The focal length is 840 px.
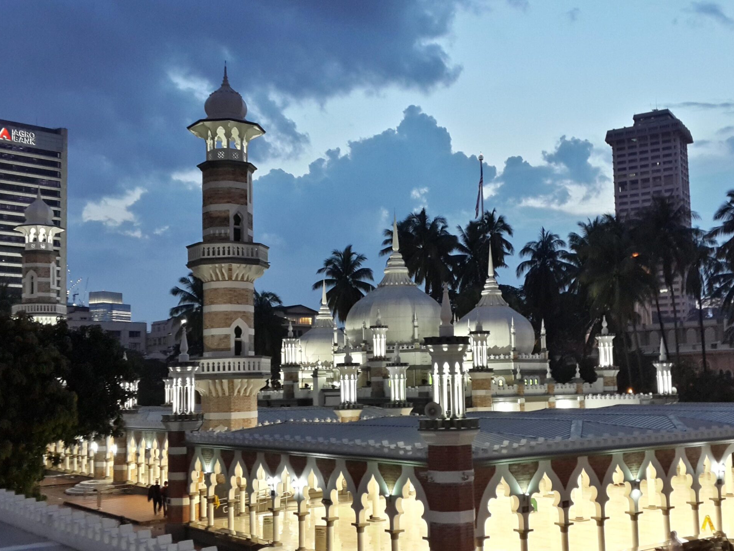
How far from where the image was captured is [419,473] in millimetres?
16707

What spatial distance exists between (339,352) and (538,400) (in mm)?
11753

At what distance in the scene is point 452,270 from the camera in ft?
237

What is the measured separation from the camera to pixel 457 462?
15595mm

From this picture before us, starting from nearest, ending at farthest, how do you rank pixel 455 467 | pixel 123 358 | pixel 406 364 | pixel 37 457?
pixel 455 467 < pixel 37 457 < pixel 123 358 < pixel 406 364

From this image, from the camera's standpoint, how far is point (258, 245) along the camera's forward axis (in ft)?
100

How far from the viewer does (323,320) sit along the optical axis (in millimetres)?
57653

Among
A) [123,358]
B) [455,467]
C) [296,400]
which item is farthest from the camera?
[296,400]

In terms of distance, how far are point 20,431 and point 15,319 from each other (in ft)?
10.6

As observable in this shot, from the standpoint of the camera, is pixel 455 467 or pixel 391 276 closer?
pixel 455 467

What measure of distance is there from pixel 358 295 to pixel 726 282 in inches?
1166

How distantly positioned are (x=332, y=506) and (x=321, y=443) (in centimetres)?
142

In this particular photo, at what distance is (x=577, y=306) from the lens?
6653 cm

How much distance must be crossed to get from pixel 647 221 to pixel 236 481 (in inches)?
1667

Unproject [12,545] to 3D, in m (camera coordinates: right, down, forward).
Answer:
(-6.24, 4.76, 15.15)

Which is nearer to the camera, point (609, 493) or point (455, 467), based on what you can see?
point (455, 467)

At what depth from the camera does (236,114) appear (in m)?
31.0

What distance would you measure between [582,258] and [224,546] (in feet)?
149

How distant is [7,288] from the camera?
262 feet

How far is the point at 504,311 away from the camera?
50.3 meters

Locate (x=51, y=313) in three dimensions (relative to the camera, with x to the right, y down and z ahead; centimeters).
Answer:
(-1507, 182, 4092)

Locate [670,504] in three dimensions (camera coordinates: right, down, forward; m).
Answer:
(7.07, 5.35, 19.43)
